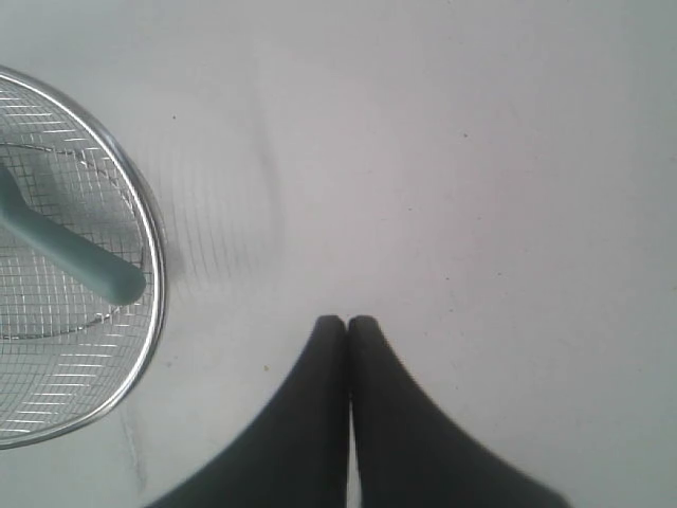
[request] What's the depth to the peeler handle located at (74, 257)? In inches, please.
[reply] 11.5
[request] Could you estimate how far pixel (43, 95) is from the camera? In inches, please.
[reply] 9.2
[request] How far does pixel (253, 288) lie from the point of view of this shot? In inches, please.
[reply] 11.9
